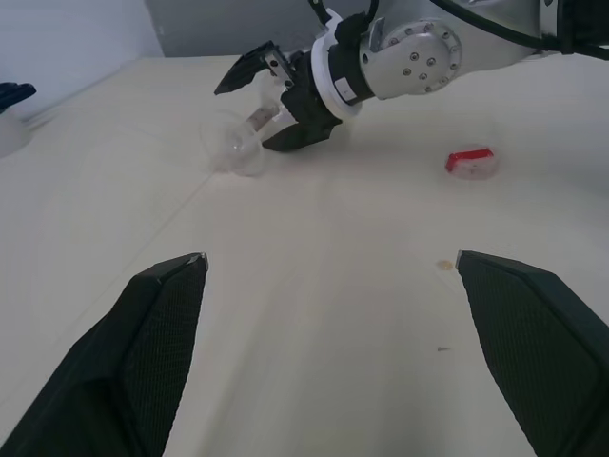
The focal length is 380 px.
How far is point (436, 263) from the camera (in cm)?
23.3
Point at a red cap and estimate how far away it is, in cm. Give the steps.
Position in the image: (472, 161)
Endpoints: (445, 170), (496, 161)
Apparent span = √((496 − 445)² + (170 − 161)²) = 52 px
Real span ≈ 3.8 cm
Depth = focal length × real span ÷ apparent span = 380 × 3.8 ÷ 52 = 27.8 cm
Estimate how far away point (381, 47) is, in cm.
25.5
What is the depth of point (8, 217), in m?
0.357
